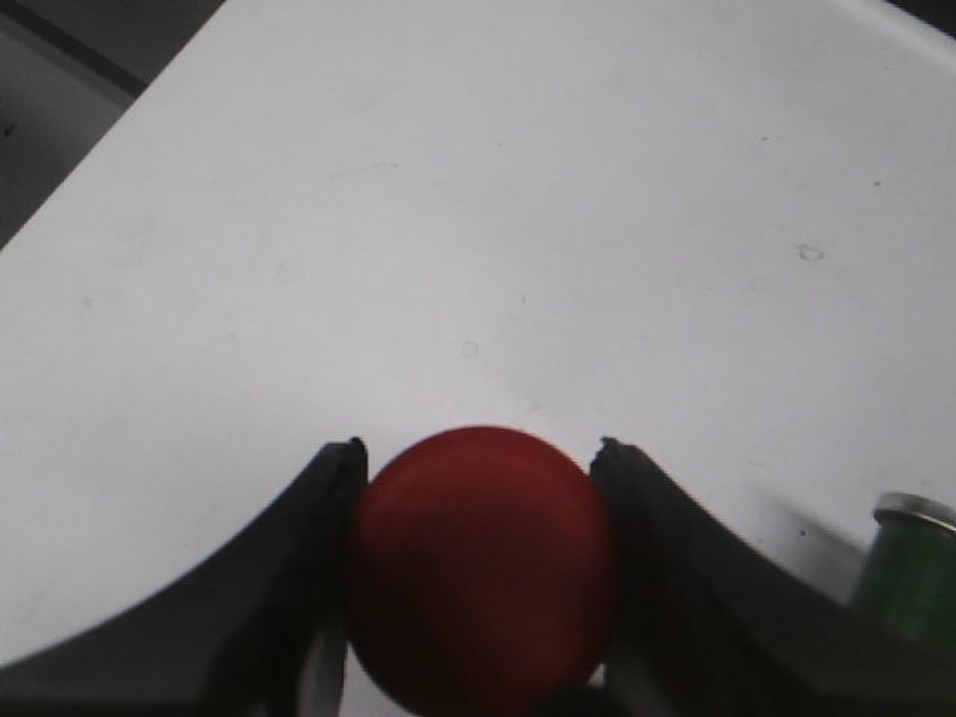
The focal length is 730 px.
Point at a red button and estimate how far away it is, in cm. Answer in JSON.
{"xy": [483, 583], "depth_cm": 9.9}
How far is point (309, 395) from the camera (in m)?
0.240
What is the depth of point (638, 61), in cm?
28.3
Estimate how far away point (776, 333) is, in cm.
25.6
